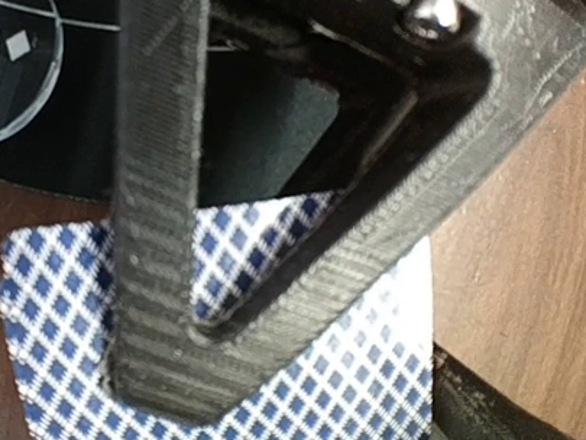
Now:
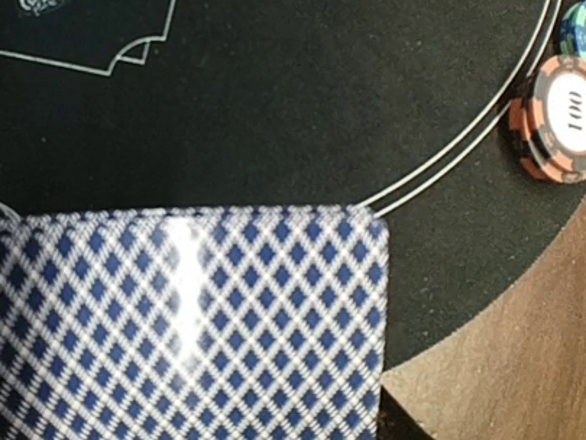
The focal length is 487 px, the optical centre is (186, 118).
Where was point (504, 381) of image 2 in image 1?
[490, 232]
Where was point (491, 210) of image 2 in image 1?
hidden
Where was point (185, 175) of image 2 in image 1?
out of view
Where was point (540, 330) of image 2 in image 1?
[524, 189]
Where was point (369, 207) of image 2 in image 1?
hidden
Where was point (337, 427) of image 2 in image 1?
moved
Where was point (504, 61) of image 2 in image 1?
out of view
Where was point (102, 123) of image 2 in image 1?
out of view
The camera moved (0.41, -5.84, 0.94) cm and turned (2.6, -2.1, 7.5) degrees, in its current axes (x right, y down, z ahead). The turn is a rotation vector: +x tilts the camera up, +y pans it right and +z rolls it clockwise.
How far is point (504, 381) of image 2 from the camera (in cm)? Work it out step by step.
Match in image 1: (490, 232)
Lens distortion: too large to triangulate
Estimated depth ≈ 12.5 cm
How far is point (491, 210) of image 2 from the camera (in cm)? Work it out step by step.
Match in image 1: hidden, so can't triangulate
Estimated depth ≈ 13.3 cm
